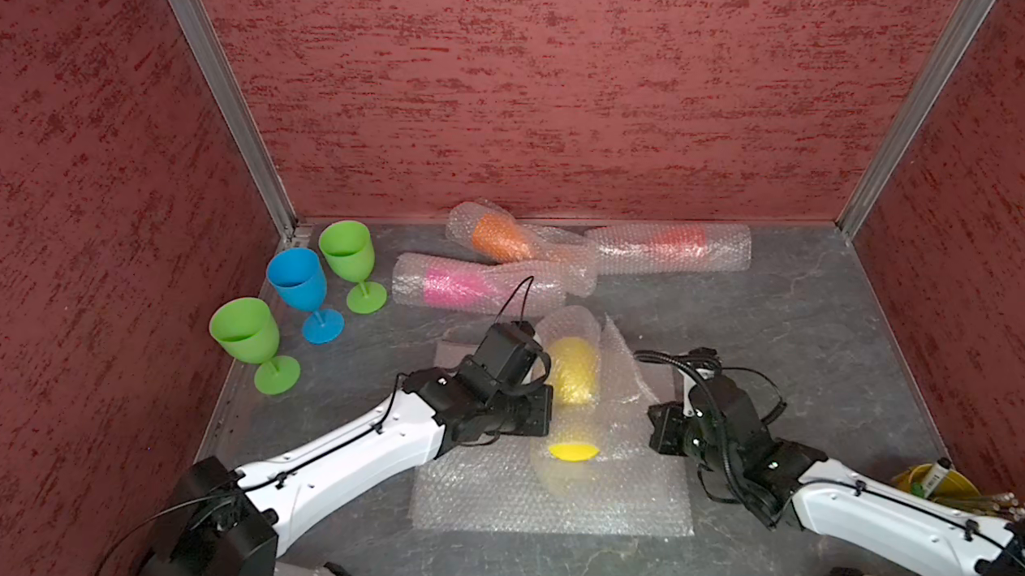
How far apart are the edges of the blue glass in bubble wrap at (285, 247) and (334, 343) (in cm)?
19.4
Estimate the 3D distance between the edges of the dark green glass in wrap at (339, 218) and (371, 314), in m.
0.20
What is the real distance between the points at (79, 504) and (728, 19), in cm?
110.9
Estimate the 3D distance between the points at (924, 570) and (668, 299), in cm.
65.2
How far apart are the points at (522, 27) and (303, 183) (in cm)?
56.2
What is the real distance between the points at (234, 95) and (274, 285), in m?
0.35
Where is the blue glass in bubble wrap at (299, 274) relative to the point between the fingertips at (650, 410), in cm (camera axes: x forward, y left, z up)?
9.8, 56.3, 20.3
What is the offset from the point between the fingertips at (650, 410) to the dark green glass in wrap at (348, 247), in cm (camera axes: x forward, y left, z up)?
15.2, 50.0, 25.1
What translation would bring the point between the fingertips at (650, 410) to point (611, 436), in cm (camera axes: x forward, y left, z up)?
-3.2, 6.2, -3.1
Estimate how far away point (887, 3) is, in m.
0.91
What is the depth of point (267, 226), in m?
1.21
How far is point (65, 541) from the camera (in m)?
0.69
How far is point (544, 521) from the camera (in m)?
0.85
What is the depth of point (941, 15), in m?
0.93
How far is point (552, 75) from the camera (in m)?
0.99
